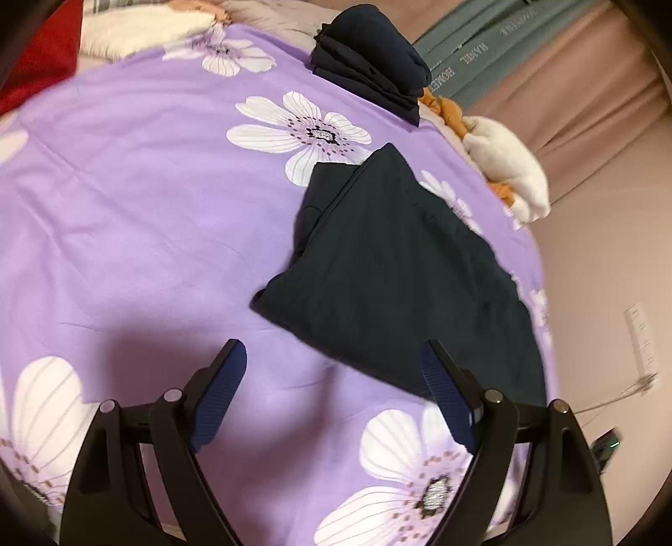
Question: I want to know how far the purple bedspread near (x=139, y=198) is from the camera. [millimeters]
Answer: Close to 148 mm.

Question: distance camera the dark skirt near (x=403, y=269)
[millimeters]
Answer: About 235 mm from the camera.

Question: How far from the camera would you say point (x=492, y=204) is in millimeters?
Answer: Depth: 683 mm.

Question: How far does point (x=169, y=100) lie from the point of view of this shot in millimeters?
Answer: Depth: 198 mm.

